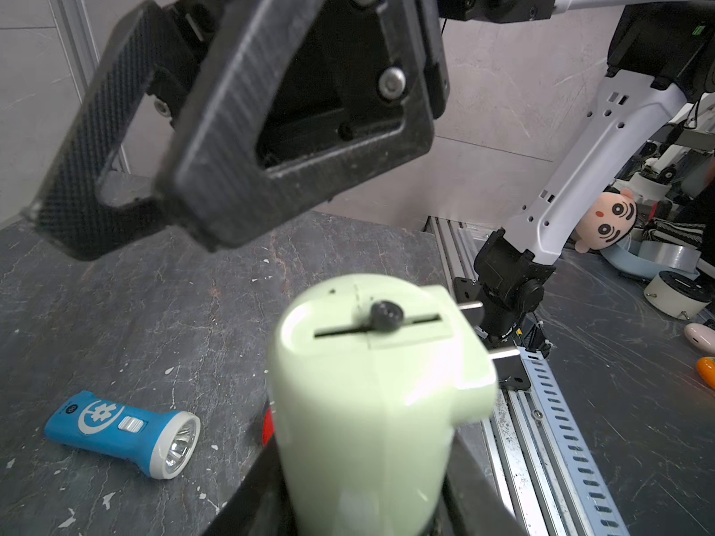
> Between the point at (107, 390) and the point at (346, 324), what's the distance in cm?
38.1 cm
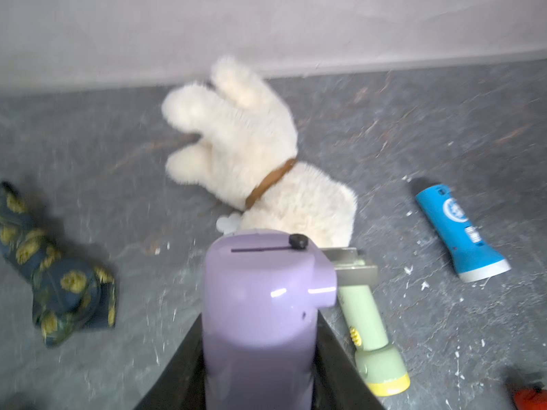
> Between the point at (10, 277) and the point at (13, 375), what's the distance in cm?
10.2 cm
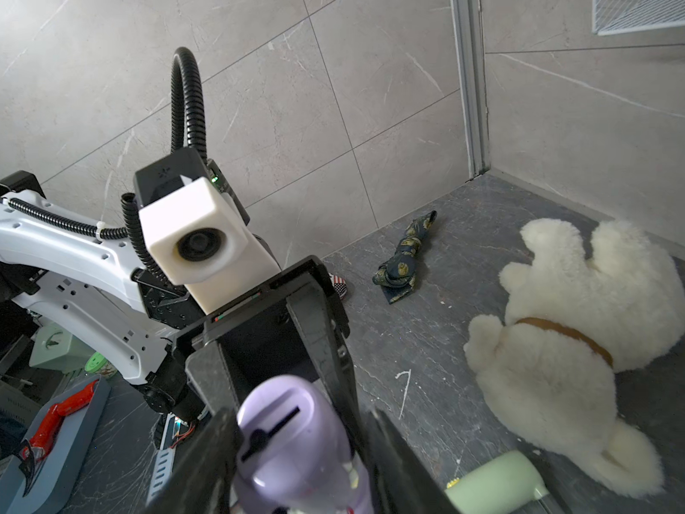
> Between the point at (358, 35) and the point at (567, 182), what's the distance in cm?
46.8 cm
